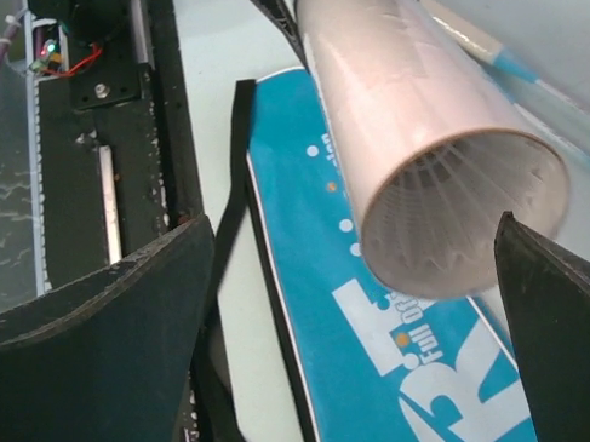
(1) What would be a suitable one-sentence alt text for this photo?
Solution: A hollow white object lies over a blue item with white lettering, seen between two dark gripper fingers.
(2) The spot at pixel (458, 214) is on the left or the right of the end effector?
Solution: Right.
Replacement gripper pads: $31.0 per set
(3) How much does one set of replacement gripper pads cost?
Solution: $31.0
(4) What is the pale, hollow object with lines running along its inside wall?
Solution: A white tube-like or cone-like object
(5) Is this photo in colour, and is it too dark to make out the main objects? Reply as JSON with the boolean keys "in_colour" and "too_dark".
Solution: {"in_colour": true, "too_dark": false}
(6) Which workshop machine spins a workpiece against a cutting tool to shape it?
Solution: A lathe
